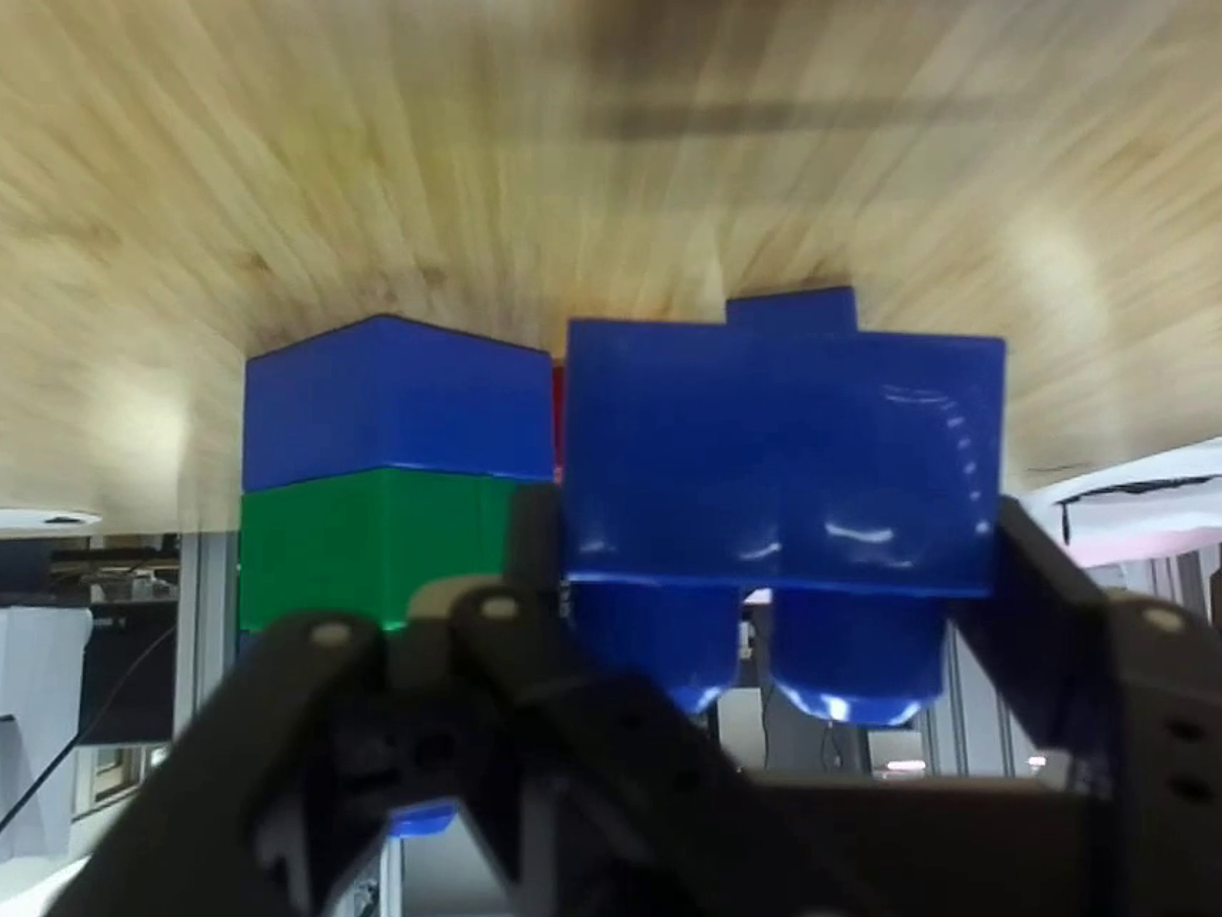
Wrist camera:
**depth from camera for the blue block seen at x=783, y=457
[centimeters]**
Around 14.1 centimeters.

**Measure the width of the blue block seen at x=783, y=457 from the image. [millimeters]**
I'd estimate 35 millimeters.

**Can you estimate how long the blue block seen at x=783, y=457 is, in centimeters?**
I make the blue block seen at x=783, y=457 about 5.9 centimeters.

